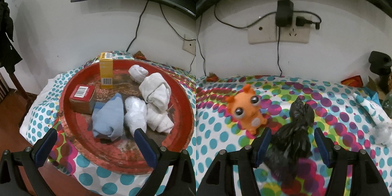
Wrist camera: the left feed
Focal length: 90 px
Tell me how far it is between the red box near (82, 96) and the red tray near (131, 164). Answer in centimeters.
About 15.1 cm
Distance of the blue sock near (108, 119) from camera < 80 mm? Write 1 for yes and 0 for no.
0
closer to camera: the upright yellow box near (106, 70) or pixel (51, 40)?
The upright yellow box near (106, 70)
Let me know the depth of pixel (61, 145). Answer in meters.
About 0.152 m
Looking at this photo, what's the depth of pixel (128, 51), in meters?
About 0.407 m
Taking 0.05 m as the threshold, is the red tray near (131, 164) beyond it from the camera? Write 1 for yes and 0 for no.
1
